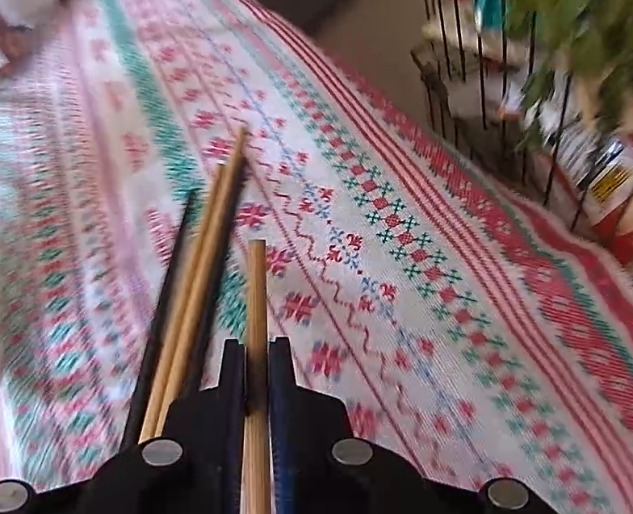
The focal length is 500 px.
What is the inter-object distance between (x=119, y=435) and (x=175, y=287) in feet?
0.25

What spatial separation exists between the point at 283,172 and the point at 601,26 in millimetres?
171

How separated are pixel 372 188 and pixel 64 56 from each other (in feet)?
1.01

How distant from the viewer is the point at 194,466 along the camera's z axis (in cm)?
7.8

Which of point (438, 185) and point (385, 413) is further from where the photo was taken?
point (438, 185)

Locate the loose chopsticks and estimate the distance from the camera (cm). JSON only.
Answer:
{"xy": [198, 283], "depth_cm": 22.5}

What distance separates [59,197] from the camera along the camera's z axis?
0.918 feet

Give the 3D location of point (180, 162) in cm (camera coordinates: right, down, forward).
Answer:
(-7.7, -5.4, 27.3)

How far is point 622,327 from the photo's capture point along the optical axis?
0.18 meters

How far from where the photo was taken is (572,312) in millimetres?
190

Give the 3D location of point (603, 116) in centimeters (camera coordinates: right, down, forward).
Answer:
(11.1, -5.1, 16.1)

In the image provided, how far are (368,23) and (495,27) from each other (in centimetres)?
57.5

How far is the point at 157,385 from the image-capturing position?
203 mm

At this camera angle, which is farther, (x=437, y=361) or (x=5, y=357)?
(x=5, y=357)

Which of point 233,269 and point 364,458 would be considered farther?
point 233,269

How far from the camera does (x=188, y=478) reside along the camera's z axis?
7.5 centimetres

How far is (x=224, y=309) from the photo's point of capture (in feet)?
0.72

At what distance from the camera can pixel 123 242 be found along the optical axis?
9.95 inches
